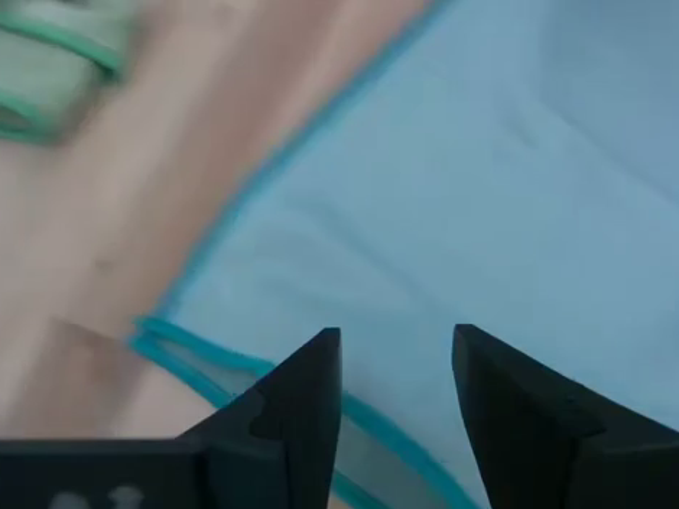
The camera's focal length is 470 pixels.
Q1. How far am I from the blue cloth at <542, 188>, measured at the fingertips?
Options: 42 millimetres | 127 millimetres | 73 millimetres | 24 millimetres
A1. 127 millimetres

